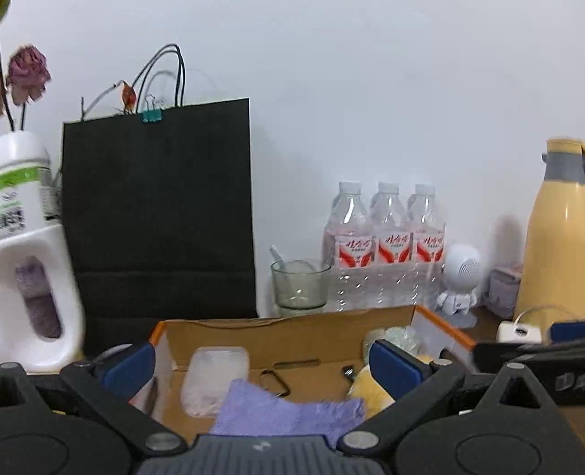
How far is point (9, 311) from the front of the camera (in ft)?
0.693

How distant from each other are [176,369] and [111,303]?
0.121m

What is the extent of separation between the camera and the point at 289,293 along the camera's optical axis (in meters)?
0.456

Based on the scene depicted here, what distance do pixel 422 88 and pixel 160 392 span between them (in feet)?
1.882

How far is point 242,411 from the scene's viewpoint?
0.271 metres

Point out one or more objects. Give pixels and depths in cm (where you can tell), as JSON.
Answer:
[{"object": "purple cloth", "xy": [288, 414], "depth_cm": 28.8}, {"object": "clear plastic tub", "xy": [215, 378]}]

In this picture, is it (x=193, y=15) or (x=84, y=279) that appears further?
(x=193, y=15)

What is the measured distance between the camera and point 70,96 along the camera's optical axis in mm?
421

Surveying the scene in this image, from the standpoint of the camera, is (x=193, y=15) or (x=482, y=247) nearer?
(x=193, y=15)

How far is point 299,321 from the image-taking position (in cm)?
39.7

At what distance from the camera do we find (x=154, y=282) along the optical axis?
15.35 inches

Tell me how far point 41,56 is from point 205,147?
0.243 meters

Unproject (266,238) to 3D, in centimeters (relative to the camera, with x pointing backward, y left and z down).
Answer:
(-51.4, 3.9, 0.2)

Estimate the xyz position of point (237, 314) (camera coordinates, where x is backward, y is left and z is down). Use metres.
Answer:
(-0.404, 0.067, 0.095)

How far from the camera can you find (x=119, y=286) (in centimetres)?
38.4

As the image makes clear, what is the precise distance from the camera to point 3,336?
19.9 cm

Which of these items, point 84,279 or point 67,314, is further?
point 84,279

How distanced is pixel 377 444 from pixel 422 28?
0.617 metres
